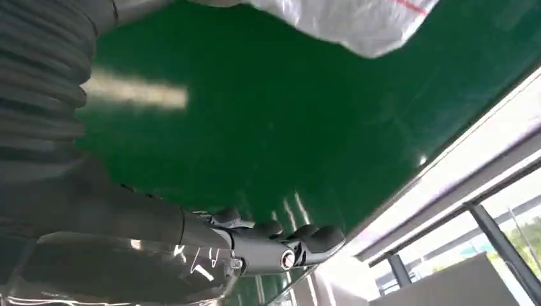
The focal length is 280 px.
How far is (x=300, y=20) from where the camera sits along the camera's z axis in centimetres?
34.8

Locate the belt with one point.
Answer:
[255,115]

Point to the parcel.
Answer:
[345,19]
